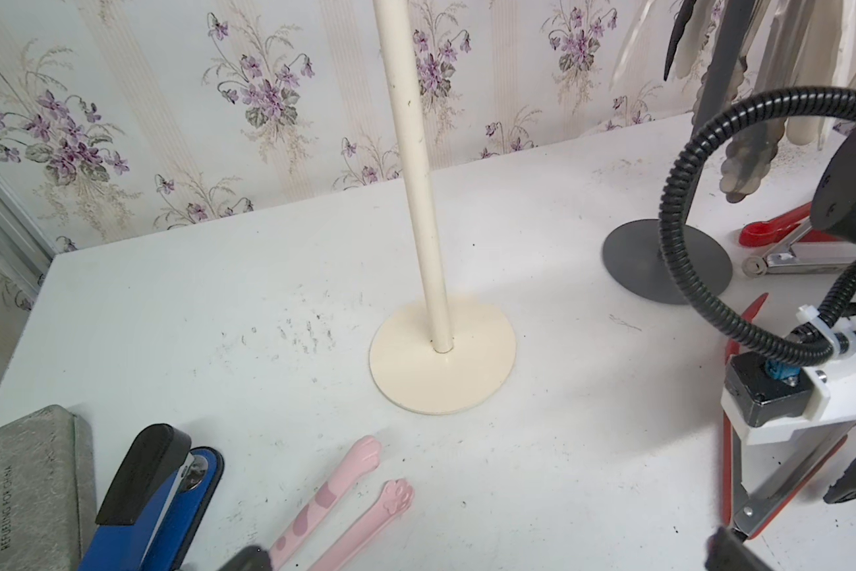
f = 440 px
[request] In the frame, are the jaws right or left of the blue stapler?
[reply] right
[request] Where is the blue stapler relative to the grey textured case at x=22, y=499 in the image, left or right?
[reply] right
